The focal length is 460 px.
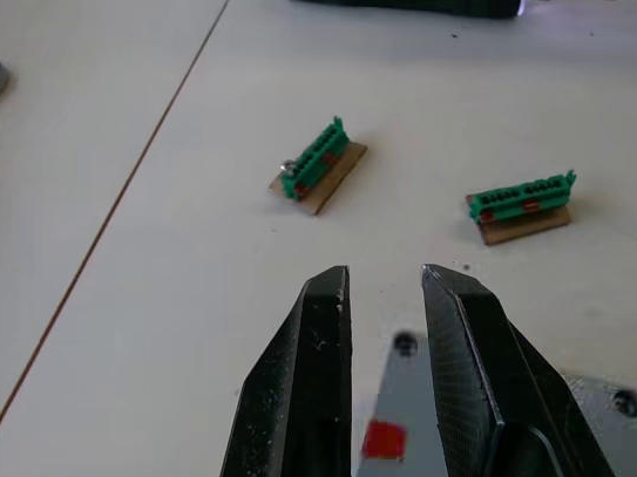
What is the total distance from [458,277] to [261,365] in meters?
0.04

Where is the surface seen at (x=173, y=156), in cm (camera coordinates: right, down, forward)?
(-8.3, -4.7, 26.9)

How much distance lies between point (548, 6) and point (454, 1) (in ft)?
0.23

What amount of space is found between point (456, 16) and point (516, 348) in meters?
0.30

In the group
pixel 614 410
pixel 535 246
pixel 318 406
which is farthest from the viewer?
pixel 535 246

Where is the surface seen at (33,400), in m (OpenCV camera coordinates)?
(-0.122, 0.069, 0.201)

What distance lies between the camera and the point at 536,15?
30.1cm

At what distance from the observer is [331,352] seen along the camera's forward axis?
0.07 m

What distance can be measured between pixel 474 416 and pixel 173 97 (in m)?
0.28

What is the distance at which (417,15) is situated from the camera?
0.31m

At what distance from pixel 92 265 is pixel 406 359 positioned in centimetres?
17.3

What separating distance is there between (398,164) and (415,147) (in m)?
0.02

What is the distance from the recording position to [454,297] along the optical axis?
7.8 centimetres

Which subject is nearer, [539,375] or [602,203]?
[539,375]

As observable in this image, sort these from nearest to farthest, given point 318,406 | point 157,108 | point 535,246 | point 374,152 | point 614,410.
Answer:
point 318,406
point 614,410
point 535,246
point 374,152
point 157,108

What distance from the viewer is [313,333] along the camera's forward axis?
72mm

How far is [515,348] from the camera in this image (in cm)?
6.8

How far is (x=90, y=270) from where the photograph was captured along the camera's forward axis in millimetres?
234

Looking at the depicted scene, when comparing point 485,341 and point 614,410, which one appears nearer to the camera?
point 485,341

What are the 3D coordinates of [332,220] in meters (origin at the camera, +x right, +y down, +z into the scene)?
(0.007, -0.009, 0.234)

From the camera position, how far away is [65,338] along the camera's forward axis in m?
0.21

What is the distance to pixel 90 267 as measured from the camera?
9.25 inches

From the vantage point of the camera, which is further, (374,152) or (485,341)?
(374,152)
